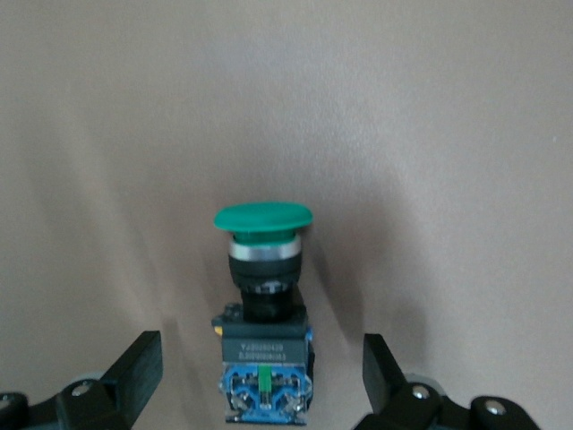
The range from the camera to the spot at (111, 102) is 156 millimeters.
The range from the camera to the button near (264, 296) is 130 millimeters.
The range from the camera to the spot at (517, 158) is 141 millimeters.
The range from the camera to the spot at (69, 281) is 164 millimeters.
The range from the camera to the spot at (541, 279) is 143 millimeters.
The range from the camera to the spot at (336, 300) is 152 millimeters.
